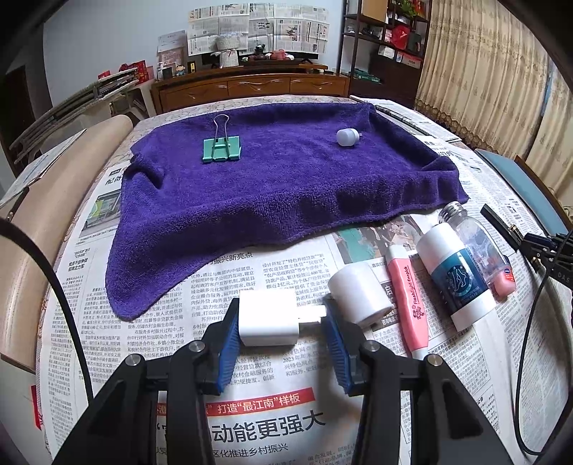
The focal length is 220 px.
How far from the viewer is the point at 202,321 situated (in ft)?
0.398

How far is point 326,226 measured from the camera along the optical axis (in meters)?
0.160

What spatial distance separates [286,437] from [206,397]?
0.157 ft

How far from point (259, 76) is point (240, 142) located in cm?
186.3

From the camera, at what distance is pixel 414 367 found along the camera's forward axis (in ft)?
0.213

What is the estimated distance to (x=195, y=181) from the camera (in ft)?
0.655

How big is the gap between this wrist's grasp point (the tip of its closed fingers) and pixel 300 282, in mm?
20

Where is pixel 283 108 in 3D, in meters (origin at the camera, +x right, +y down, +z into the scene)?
(0.000, -0.204, 0.272)

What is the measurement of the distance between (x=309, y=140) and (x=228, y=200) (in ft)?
0.581

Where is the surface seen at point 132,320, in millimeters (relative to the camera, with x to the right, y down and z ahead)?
(-101, 48, 117)

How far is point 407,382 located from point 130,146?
1.494 ft

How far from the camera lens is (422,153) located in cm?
22.4

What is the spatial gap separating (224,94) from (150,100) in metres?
0.674

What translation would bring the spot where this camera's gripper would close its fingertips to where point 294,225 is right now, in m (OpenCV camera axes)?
(0.008, -0.051, 0.017)

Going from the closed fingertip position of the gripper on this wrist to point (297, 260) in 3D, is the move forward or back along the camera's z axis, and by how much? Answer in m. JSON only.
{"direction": "forward", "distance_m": 0.020}

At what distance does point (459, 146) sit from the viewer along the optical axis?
0.358m

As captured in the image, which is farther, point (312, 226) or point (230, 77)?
point (230, 77)

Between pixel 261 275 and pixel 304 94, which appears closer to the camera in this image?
pixel 261 275

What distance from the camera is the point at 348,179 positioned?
149 millimetres

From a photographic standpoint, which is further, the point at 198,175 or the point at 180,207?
the point at 198,175

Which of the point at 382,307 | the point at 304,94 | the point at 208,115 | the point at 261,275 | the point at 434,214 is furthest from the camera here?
the point at 304,94

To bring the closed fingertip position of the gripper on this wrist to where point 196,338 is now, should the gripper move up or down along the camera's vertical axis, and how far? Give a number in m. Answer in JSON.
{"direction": "down", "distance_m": 0.018}

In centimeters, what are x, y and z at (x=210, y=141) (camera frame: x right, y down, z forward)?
(-8.1, -12.0, 21.5)

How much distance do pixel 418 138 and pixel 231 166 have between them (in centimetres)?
34.0

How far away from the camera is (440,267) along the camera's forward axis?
0.124m

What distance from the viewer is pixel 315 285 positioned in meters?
0.140

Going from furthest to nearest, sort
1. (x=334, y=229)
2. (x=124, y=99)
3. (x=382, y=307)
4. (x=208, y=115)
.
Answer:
(x=124, y=99)
(x=208, y=115)
(x=334, y=229)
(x=382, y=307)
